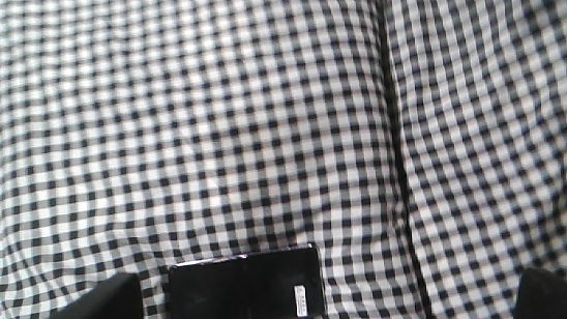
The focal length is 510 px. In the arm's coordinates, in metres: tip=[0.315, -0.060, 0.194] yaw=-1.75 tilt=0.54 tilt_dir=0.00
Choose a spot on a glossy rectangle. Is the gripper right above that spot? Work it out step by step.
Glossy rectangle: at (247, 288)
Where the gripper would land: (366, 275)
Offset right in the picture ≈ -0.126 m
Offset up in the picture ≈ -0.016 m
Picture right, in the arm's axes = (cos(yaw), sin(yaw)) = (cos(-1.75), sin(-1.75)) = (-0.178, -0.984)
Picture up, in the arm's axes = (-sin(yaw), cos(yaw)) = (0.984, -0.178)
Move = offset right × picture right + offset up × picture up = -0.126 × (-0.178, -0.984) + (-0.016) × (0.984, -0.178) = (0.007, 0.127) m
Target = tip + move = (0.315, -0.060) + (0.007, 0.127) = (0.322, 0.067) m
Length of the move = √(0.007² + 0.127²) = 0.127 m
Lined up (within 0.02 m)? 0.127 ≥ 0.02, so no
